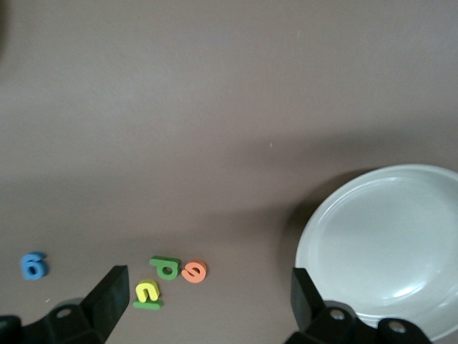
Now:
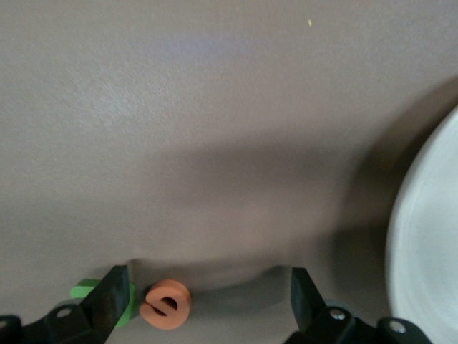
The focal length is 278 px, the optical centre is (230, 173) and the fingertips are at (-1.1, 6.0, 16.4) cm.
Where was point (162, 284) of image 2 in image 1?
[193, 261]
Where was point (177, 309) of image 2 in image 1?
[199, 273]
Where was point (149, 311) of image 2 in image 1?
[186, 273]
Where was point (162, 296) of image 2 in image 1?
[192, 267]
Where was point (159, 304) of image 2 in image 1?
[191, 270]
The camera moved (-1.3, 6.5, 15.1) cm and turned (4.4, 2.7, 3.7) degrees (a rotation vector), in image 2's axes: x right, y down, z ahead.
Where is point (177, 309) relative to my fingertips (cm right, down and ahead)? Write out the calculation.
In image 1: (199, 273)
Lens distortion: small
Without the rotation = (199, 273) rotated by (-4.4, -2.7, -3.7) degrees = (192, 301)
Parallax in x = 192 − 177 = 15 px
Pixels from centre = 192 − 230 = -38 px
Depth = (focal length × move right − pixels from centre × move ahead) / parallax = (278 × (-1.3) − (-38) × 15.1) / 15 = (-361.4 − (-573.8)) / 15 = 212.4 / 15 = 14.2 cm
Right of the camera = (x − centre x) × depth / focal length = (177 − 230) × 14.2 / 278 = -2.7 cm
Down from the camera = (y − centre y) × depth / focal length = (309 − 173) × 14.2 / 278 = 6.9 cm
From the fingertips = (right, down, depth) − fingertips = (-2.7, 6.9, 14.2) − (-1.1, 6.0, 16.4) = (-1.6, 0.9, -2.2) cm
Between the fingers? yes
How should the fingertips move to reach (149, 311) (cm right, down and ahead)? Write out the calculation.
In image 1: (186, 273)
Lens distortion: small
Without the rotation = (186, 273) rotated by (-4.4, -2.7, -3.7) degrees = (178, 302)
Parallax in x = 178 − 149 = 29 px
Pixels from centre = 178 − 230 = -52 px
Depth = (focal length × move right − pixels from centre × move ahead) / parallax = (278 × (-1.3) − (-52) × 15.1) / 29 = (-361.4 − (-785.2)) / 29 = 423.8 / 29 = 14.6 cm
Right of the camera = (x − centre x) × depth / focal length = (149 − 230) × 14.6 / 278 = -4.3 cm
Down from the camera = (y − centre y) × depth / focal length = (311 − 173) × 14.6 / 278 = 7.2 cm
From the fingertips = (right, down, depth) − fingertips = (-4.3, 7.2, 14.6) − (-1.1, 6.0, 16.4) = (-3.2, 1.2, -1.8) cm
Between the fingers? maybe
